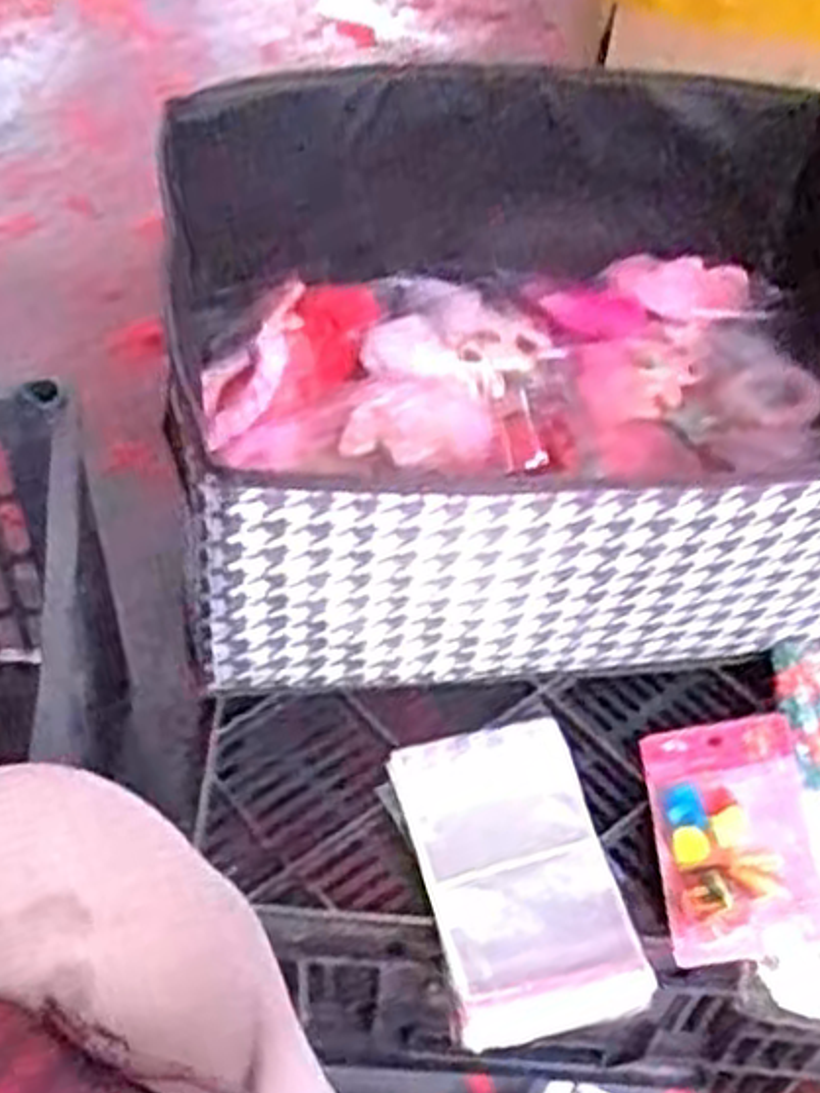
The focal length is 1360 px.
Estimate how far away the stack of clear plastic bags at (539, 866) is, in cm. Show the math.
Endpoints: (477, 731), (561, 1036)
Physical span: about 16.1 cm
Apparent span = sqrt((561 - 477)^2 + (1036 - 731)^2) = 316 px
Distance = focal length * physical span / apparent span = 1360 * 16.1 / 316 = 69.3 cm
